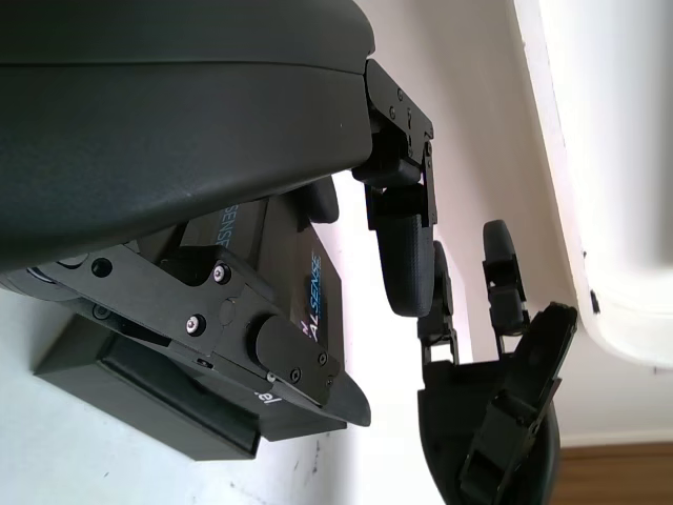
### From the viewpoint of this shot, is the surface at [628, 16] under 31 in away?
yes

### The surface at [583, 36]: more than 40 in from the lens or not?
no

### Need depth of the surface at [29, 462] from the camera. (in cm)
Approximately 12.6 cm.

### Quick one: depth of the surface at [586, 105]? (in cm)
I'd say 48.2 cm.

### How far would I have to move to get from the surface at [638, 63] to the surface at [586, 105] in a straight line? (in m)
Best guess: 0.065 m.

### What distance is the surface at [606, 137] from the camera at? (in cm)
Maybe 51.2 cm.

